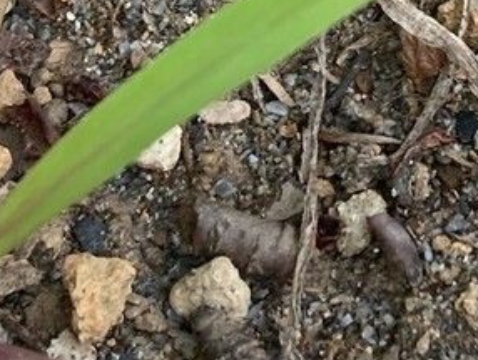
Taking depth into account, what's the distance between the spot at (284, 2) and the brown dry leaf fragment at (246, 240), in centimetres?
Somewhere around 6.7 centimetres.
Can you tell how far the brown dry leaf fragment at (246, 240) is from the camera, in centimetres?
Looks like 30.9 centimetres.
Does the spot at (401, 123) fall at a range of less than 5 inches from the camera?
No.
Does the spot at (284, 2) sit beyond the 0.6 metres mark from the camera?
No.
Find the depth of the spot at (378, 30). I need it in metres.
Depth: 0.323 metres.
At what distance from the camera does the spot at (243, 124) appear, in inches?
Roughly 12.6 inches.
